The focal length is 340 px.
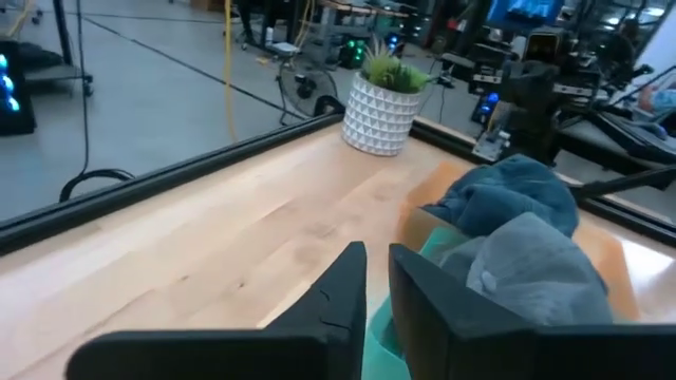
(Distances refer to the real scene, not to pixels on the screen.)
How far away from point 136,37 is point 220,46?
0.95m

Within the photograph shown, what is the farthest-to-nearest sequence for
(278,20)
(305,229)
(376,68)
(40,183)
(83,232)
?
(278,20), (40,183), (376,68), (305,229), (83,232)

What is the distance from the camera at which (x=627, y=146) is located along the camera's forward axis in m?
0.91

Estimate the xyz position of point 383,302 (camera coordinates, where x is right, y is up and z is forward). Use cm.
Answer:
(4.4, -11.0, 34.5)

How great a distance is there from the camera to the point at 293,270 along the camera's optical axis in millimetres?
362

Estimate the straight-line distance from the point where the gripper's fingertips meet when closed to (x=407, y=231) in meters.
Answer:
0.32

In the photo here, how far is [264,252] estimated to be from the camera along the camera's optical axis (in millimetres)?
372

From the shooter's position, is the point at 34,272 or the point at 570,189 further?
the point at 570,189

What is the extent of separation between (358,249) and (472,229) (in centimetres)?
29.3

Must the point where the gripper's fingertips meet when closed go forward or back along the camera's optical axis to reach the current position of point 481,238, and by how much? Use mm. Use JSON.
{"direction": "forward", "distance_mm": 218}

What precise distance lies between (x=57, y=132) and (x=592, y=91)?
2.53 metres

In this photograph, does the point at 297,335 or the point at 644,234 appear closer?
the point at 297,335

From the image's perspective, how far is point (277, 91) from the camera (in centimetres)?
356.3

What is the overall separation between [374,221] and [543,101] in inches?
12.24

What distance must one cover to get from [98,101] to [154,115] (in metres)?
0.41

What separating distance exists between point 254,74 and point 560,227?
3.92m

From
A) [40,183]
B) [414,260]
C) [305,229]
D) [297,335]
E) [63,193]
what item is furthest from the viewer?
[40,183]

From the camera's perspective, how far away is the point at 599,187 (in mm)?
668

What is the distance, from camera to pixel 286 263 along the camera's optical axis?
36.8 centimetres

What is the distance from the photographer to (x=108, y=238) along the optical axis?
338mm

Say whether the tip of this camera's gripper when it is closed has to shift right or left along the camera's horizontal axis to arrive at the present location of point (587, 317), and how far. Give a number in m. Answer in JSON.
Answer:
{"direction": "right", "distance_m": 0.170}

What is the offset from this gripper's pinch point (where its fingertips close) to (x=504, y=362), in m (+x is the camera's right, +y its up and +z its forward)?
(0.010, -0.002, -0.067)

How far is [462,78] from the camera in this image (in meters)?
1.17

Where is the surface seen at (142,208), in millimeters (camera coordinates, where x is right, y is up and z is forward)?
(-224, -17, 383)

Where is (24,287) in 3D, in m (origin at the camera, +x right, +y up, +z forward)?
(-0.257, -0.077, 0.276)

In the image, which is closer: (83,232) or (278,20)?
(83,232)

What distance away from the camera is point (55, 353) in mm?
242
